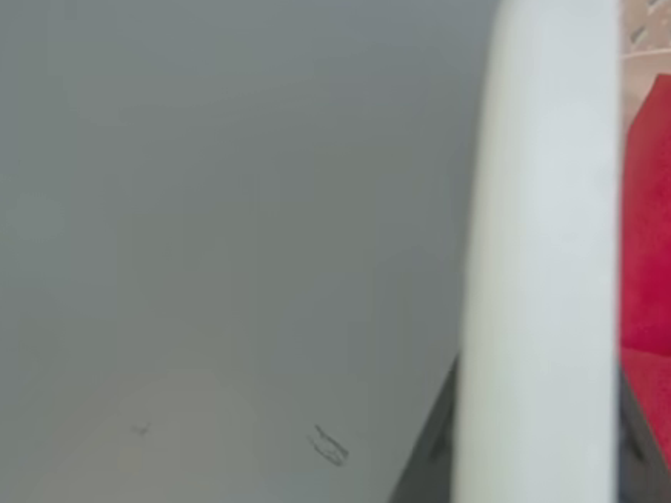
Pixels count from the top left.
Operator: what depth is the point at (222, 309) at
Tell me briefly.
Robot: I'd say 36.2 centimetres.
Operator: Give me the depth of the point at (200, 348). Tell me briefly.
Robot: Around 36.0 centimetres.
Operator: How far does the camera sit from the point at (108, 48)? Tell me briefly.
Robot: Roughly 37.0 centimetres from the viewpoint.
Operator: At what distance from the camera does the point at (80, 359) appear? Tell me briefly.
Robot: Around 35.9 centimetres.
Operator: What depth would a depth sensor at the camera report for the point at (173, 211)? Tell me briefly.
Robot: It's roughly 36.6 centimetres from the lens.
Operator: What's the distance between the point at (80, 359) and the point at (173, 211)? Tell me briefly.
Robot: Around 7.7 centimetres.
